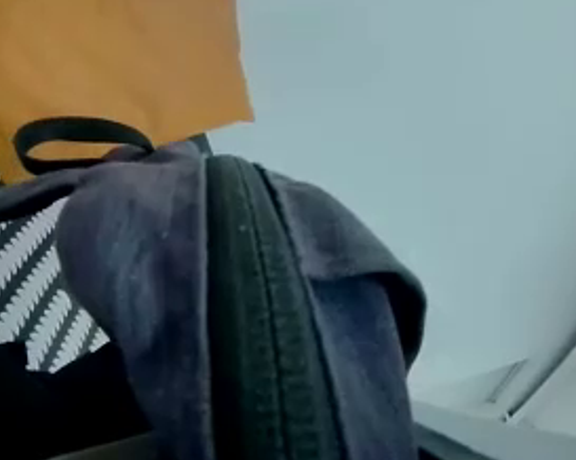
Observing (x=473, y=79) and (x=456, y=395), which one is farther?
(x=456, y=395)

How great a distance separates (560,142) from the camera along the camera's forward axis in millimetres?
897

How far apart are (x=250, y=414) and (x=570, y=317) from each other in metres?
2.656

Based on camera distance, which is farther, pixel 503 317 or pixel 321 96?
pixel 503 317

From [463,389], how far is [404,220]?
260.0 cm

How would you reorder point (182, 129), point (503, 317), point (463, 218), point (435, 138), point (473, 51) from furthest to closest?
point (503, 317)
point (463, 218)
point (435, 138)
point (473, 51)
point (182, 129)

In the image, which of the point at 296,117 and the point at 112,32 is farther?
the point at 296,117

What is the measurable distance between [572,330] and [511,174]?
1.939 metres

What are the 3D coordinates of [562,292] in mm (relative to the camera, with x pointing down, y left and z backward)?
(368, -1632, -1485)

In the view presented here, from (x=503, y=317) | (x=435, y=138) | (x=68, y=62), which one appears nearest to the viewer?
(x=68, y=62)

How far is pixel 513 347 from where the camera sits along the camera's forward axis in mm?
1826

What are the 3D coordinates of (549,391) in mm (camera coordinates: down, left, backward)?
(1528, -2431, -2209)

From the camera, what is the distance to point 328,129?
2.769 ft

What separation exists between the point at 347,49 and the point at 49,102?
2.097 ft

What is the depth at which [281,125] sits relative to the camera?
32.58 inches

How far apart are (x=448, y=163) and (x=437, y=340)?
1.115 m

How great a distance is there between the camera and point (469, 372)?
6.431ft

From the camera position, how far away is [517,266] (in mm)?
1288

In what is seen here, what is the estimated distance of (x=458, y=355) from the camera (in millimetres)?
1758

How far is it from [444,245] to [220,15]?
1.069m

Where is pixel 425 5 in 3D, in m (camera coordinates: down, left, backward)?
(-0.560, -0.324, -0.649)

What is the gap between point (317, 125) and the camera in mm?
836

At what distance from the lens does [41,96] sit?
0.424 m
